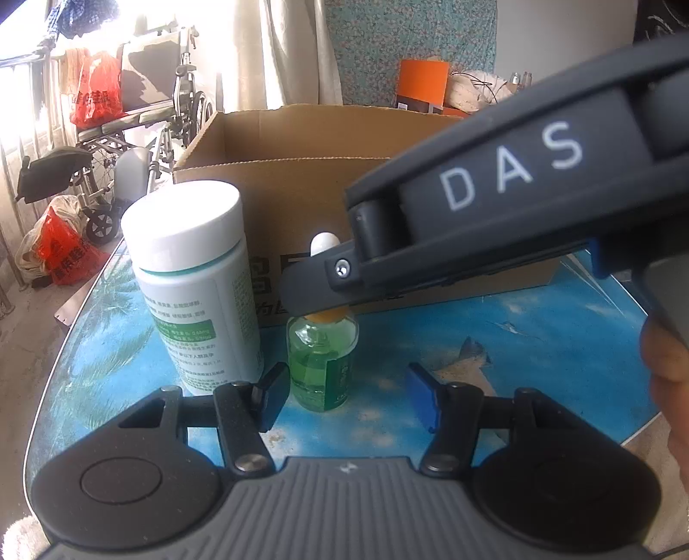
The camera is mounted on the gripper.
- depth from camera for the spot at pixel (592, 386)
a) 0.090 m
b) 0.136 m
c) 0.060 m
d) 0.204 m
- d
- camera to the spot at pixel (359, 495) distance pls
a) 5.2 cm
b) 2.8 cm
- a
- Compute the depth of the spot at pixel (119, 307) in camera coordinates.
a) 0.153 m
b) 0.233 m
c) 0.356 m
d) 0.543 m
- b
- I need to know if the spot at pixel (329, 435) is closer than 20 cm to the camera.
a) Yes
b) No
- a
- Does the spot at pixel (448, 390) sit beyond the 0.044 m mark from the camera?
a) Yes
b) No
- a
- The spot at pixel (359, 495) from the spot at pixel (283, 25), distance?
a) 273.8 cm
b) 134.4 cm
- b
